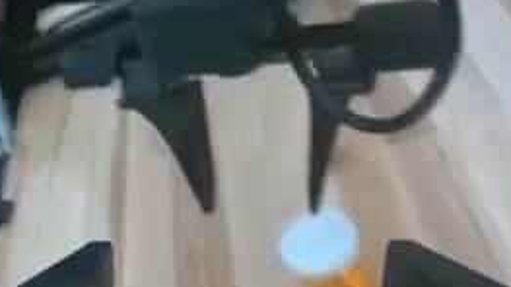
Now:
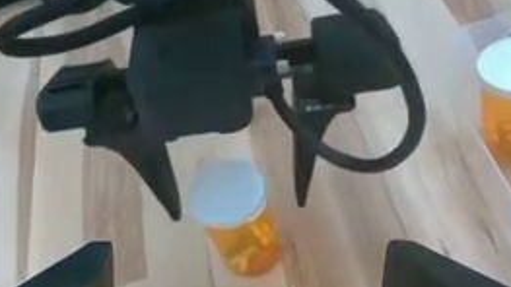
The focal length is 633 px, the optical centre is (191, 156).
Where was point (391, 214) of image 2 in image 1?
[490, 263]
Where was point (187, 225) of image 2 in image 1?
[278, 272]
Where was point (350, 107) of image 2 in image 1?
moved
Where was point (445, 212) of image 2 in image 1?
out of view
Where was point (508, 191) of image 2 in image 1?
out of view
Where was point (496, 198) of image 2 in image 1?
out of view
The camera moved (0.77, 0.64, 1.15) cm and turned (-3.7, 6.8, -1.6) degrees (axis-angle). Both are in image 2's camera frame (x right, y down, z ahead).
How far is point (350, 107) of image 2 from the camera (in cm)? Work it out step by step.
In image 1: it moved, so can't triangulate
Depth by eye ≈ 30.9 cm
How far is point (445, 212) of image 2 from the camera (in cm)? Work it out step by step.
In image 1: out of view, so can't triangulate
Depth by eye ≈ 37.9 cm
